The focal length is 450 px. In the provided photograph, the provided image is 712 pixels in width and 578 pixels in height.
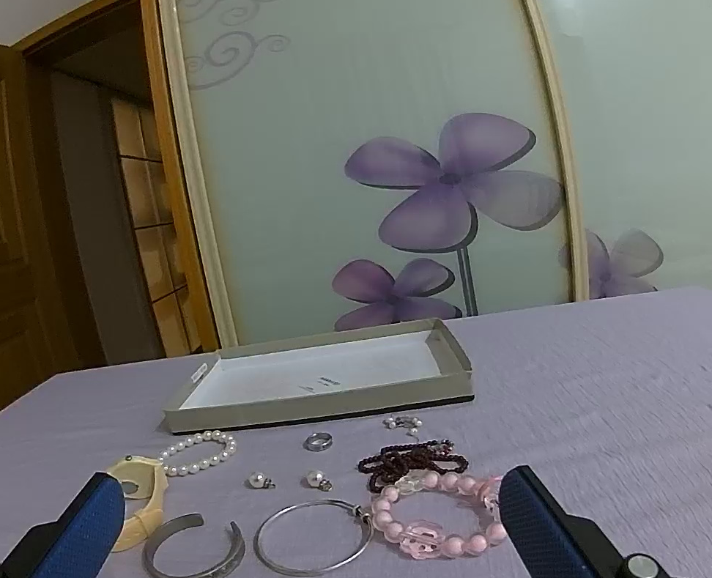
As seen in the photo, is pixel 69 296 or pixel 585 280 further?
pixel 69 296

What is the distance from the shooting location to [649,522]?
7.68 inches

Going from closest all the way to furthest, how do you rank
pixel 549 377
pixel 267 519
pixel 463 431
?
pixel 267 519 < pixel 463 431 < pixel 549 377

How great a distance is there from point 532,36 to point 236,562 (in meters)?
1.094

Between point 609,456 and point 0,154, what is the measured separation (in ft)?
6.620

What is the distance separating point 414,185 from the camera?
943mm

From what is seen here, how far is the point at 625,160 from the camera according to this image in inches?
36.69

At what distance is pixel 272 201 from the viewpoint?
95.6 cm

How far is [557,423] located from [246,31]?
38.12 inches

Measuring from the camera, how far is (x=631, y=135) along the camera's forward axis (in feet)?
3.013

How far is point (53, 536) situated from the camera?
0.214 feet

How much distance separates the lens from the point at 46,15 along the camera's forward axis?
1387 mm

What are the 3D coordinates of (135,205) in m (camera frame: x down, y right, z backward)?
(-0.594, -1.453, -2.735)

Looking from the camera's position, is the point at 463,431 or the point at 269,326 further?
the point at 269,326

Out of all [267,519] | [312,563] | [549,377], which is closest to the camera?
[312,563]

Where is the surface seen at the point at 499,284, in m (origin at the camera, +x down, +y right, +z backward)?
(-0.015, 0.321, -0.980)

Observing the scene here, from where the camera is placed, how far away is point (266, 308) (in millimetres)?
1002

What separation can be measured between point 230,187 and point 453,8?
650mm

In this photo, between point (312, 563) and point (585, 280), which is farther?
point (585, 280)

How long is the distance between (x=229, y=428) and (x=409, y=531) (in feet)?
0.762

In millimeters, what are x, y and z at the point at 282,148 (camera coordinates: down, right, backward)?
(-305, -152, -933)

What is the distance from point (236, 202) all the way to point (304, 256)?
19.1 centimetres

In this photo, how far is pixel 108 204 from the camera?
2.354m
